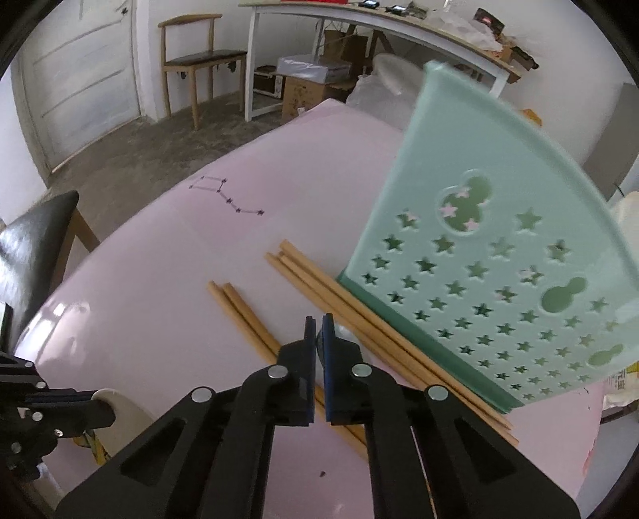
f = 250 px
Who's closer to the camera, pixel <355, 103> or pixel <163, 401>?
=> Pixel <163, 401>
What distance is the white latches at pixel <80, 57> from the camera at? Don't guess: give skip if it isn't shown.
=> skip
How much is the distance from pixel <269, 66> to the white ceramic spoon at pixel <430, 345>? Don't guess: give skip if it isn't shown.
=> skip
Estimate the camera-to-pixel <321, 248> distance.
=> ~18.6 cm
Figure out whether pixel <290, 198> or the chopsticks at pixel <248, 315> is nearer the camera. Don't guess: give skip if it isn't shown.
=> The chopsticks at pixel <248, 315>
